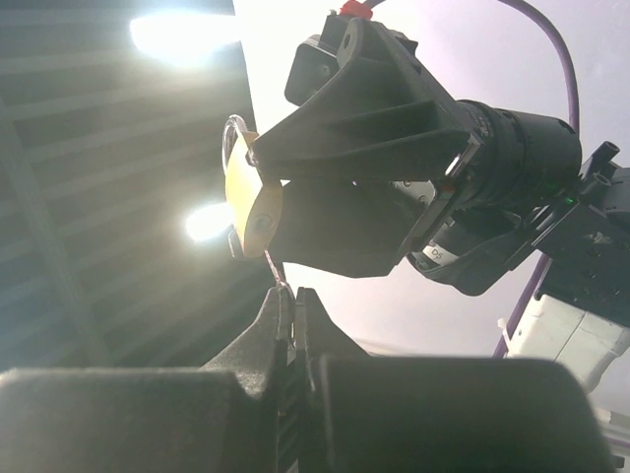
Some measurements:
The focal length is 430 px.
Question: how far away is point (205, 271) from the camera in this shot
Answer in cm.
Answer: Around 259.7 centimetres.

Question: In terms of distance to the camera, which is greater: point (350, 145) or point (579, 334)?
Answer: Point (579, 334).

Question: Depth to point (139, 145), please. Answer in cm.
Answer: Around 217.5 centimetres.

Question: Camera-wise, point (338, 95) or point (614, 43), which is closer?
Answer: Point (338, 95).

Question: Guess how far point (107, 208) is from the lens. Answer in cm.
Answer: Around 204.5 centimetres.

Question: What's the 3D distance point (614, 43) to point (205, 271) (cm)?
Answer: Around 238.7 centimetres.

